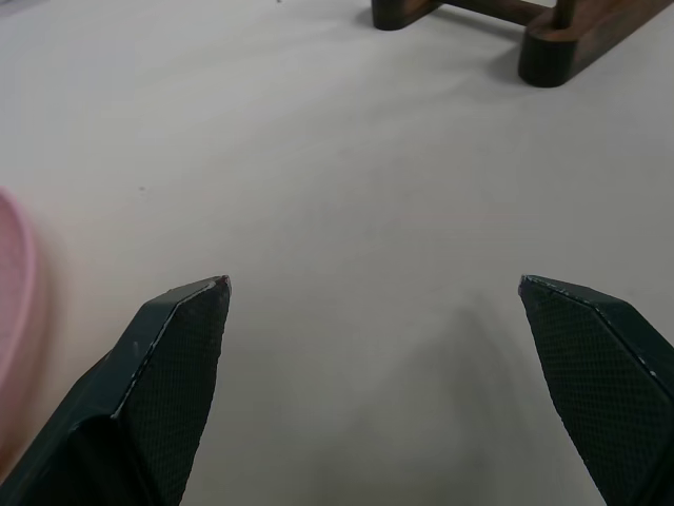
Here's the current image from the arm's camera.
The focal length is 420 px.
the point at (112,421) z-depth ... 55 millimeters
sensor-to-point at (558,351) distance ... 86 millimeters
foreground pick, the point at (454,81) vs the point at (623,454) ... the point at (623,454)
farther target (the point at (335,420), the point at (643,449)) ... the point at (335,420)
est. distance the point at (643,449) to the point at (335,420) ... 67 millimeters
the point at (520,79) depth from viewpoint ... 194 millimeters
